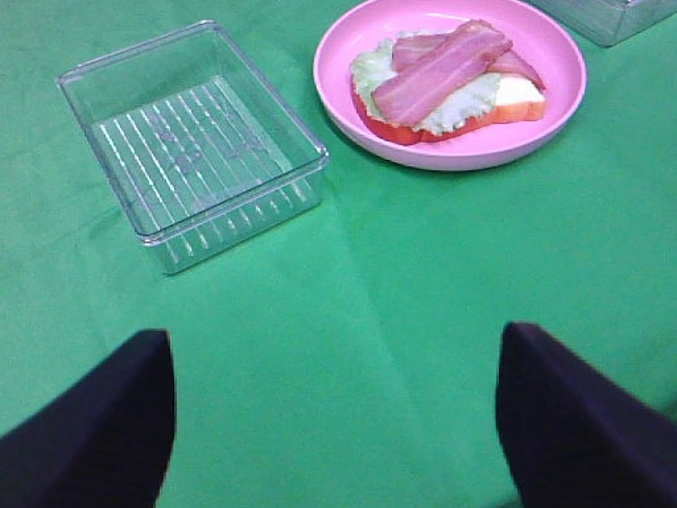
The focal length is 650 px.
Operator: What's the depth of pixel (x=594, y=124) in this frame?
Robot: I'd say 0.502 metres.
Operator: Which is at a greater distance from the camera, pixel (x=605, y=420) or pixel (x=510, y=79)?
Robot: Pixel (x=510, y=79), it's more distant.
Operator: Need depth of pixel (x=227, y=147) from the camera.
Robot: It's roughly 0.501 metres from the lens.
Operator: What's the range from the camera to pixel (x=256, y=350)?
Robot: The camera is 0.399 metres from pixel (x=256, y=350).
